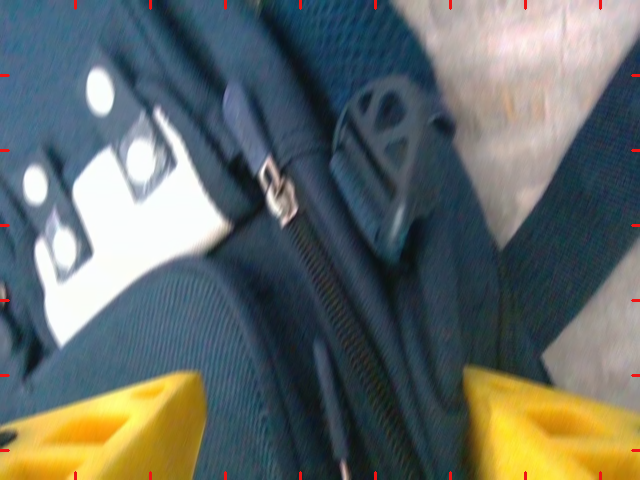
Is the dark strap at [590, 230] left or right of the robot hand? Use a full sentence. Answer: With the gripper as reference, the dark strap at [590, 230] sits to the right.
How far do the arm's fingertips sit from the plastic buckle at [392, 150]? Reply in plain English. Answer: Distance from the fingertips to the plastic buckle at [392, 150]: 5.7 centimeters.
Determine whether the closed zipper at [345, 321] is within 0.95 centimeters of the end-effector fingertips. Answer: no
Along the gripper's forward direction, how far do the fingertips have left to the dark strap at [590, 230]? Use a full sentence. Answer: Along where the gripper points, the separation between its tips and the dark strap at [590, 230] is 2.0 centimeters.
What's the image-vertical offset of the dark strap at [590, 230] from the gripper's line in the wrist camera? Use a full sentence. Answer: Looking through the wrist camera, the vertical separation between the gripper's forward line and the dark strap at [590, 230] is 3.2 centimeters up.
